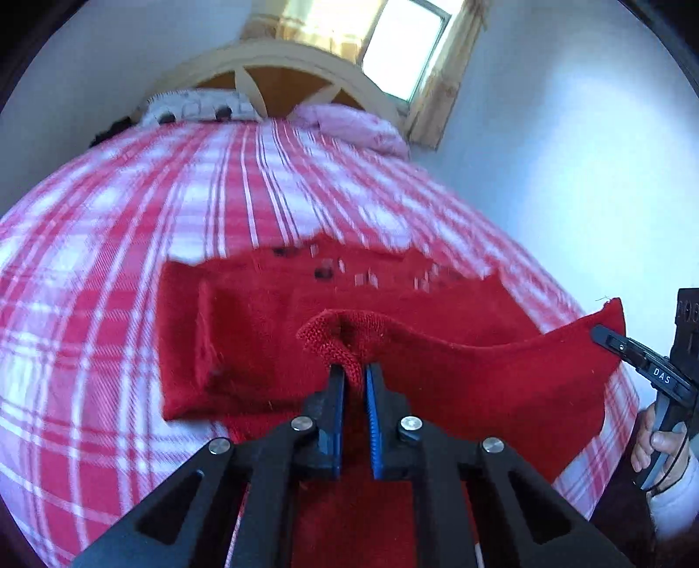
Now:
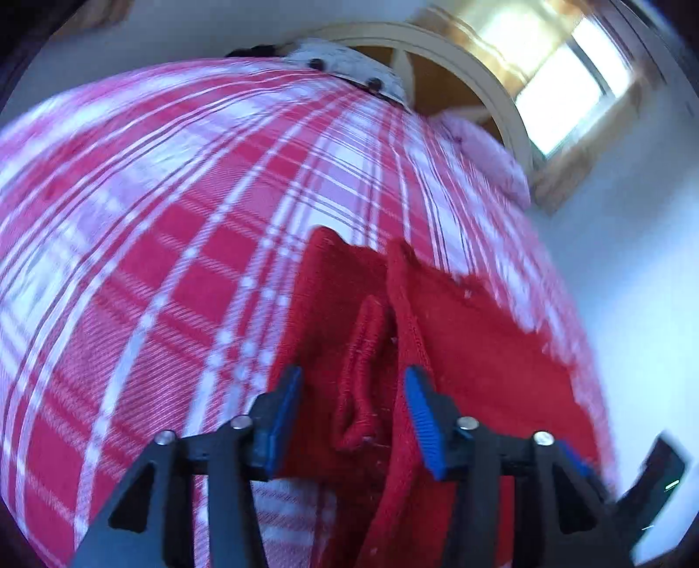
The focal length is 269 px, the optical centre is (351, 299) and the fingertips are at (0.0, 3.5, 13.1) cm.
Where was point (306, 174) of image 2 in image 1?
[163, 223]
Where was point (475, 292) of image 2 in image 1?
[320, 246]
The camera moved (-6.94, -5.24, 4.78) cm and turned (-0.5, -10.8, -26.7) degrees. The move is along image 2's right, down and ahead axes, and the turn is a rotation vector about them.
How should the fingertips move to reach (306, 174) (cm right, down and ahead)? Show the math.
In image 1: (163, 223)
Lens distortion: too large to triangulate
Depth by eye: about 24.2 cm
Right of the camera: about -4.4 cm
Down from the camera: about -12.3 cm
Offset = (right, down, depth) - fingertips = (-4.4, -12.3, 24.2) - (0.0, 3.5, 13.1) = (-4.4, -15.8, 11.1) cm
Between the fingers? no
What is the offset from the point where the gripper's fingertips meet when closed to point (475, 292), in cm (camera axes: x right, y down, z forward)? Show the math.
In image 1: (320, 246)
Lens distortion: too large to triangulate
Depth by eye: about 26.1 cm
Right of the camera: about 13.1 cm
Down from the camera: about -0.8 cm
Offset = (right, down, depth) - fingertips = (13.1, -0.8, 26.1) - (0.0, 3.5, 13.1) = (13.1, -4.3, 13.0) cm
Between the fingers? no
